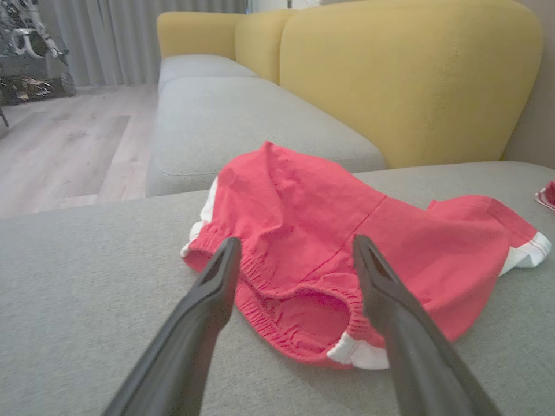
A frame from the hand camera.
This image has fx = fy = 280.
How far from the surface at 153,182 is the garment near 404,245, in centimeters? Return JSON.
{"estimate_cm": 51.8}
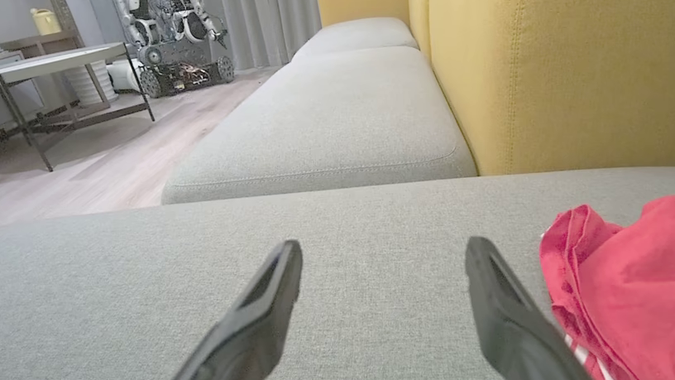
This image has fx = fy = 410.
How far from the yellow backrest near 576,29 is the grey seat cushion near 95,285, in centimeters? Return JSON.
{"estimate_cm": 60.8}
